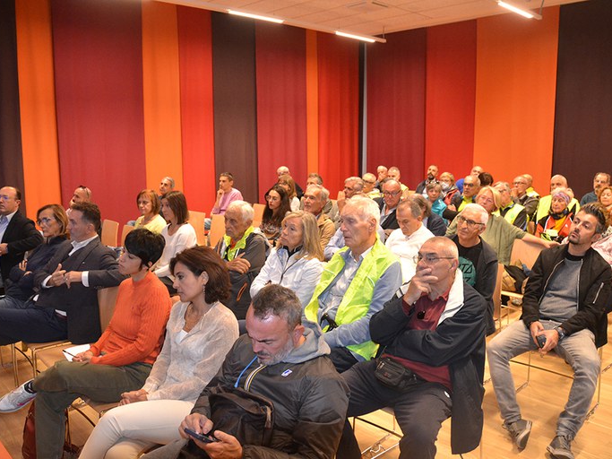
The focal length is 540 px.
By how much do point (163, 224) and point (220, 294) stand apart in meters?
2.73

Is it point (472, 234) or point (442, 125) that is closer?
point (472, 234)

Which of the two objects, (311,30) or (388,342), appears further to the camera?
(311,30)

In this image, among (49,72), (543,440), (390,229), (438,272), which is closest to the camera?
(438,272)

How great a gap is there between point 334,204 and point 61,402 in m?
4.71

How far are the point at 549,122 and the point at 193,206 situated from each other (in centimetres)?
672

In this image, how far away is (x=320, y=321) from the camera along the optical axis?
3196 millimetres

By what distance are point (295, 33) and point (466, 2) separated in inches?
137

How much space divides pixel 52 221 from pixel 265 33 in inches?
302

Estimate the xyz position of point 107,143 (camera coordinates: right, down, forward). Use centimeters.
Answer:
(-320, -138, 873)

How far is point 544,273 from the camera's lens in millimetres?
3602

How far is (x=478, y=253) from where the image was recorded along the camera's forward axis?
3667 millimetres

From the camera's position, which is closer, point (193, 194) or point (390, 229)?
point (390, 229)

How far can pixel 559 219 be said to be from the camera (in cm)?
586

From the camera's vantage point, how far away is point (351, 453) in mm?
2337

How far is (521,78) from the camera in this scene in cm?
1028

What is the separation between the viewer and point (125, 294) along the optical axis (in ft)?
9.82

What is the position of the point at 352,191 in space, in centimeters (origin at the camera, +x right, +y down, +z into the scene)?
(60, -49, 697)

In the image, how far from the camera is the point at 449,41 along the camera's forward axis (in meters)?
11.1

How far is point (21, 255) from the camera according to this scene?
4.63 meters

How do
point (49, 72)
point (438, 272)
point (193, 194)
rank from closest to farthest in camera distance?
point (438, 272) < point (49, 72) < point (193, 194)

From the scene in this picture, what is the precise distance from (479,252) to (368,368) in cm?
132

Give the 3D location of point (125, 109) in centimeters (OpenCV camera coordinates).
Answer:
(-295, -196, 890)
